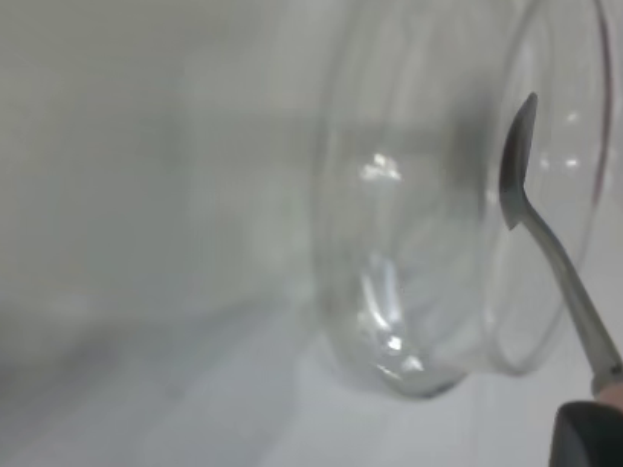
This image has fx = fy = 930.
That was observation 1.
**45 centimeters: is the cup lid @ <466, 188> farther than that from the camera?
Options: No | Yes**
No

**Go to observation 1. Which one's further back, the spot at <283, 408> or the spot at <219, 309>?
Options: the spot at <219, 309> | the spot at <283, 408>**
the spot at <283, 408>

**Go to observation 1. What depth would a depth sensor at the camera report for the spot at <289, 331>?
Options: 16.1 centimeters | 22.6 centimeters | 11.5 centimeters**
16.1 centimeters

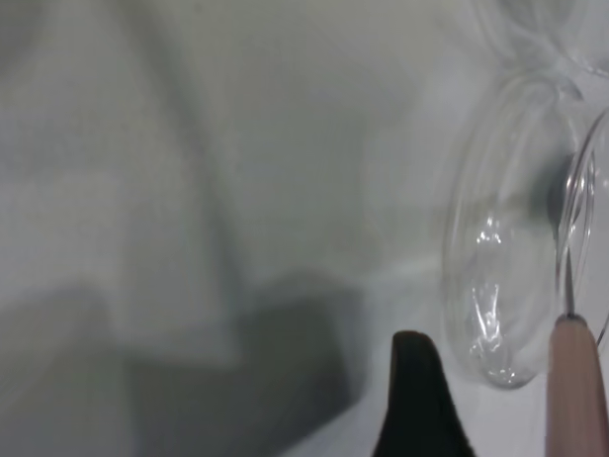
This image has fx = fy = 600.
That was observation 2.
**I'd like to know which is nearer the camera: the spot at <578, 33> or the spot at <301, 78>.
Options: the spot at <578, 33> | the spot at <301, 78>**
the spot at <301, 78>

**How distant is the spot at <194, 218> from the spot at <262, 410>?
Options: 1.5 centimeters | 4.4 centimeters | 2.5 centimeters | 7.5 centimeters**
4.4 centimeters

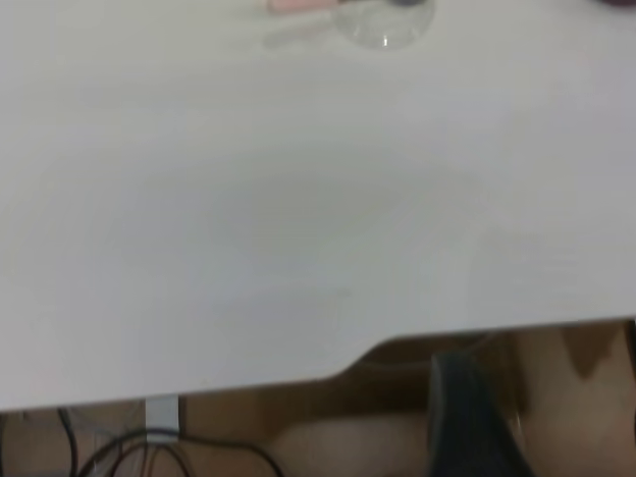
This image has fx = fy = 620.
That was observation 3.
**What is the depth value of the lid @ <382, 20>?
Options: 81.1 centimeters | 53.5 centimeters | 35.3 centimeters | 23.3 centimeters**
53.5 centimeters

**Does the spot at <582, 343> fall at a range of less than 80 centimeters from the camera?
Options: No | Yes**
No

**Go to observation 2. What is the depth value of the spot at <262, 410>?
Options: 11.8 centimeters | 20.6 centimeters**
11.8 centimeters

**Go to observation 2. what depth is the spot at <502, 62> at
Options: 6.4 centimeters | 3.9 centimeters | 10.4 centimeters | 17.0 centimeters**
17.0 centimeters

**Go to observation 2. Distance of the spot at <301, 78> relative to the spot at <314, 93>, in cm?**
0.5 centimeters

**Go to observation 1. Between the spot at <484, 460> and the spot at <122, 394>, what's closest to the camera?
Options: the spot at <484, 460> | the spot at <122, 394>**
the spot at <122, 394>

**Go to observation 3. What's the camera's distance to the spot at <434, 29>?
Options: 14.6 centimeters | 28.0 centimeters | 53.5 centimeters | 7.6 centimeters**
53.5 centimeters

